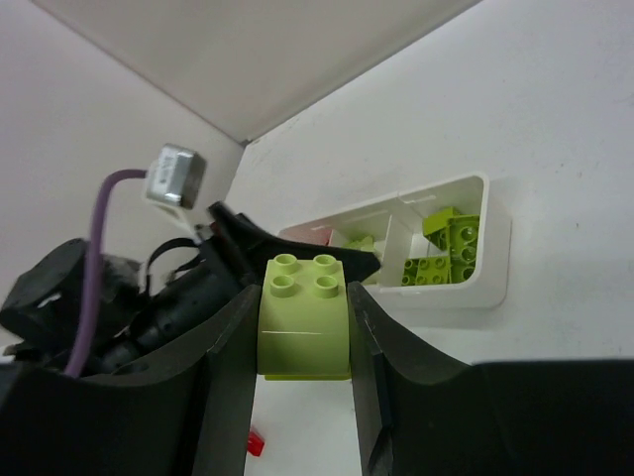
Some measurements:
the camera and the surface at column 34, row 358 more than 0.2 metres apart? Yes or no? yes
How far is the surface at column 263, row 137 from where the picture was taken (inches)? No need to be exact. 35 inches
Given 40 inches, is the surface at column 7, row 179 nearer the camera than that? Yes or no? yes
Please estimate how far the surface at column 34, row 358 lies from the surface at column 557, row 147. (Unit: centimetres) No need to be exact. 44 centimetres
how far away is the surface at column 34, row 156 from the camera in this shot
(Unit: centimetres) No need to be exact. 74 centimetres
